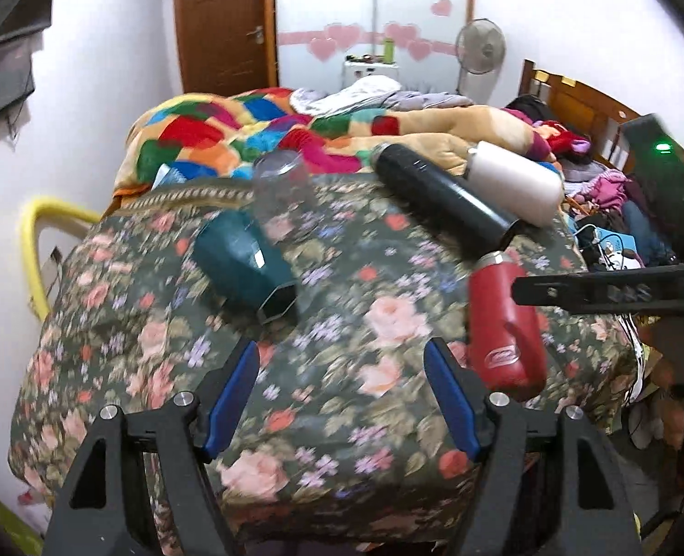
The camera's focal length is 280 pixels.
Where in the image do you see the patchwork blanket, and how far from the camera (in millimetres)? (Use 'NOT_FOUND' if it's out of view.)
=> (232, 135), 660 millimeters
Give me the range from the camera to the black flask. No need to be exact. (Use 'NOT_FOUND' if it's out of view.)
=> about 282 millimeters
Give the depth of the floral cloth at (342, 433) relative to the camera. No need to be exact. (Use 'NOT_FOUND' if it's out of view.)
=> about 181 millimeters
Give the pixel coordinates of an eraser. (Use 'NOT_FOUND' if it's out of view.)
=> NOT_FOUND
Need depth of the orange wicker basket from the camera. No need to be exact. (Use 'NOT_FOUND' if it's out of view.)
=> NOT_FOUND
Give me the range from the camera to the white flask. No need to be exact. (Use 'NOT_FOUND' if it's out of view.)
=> about 294 millimeters
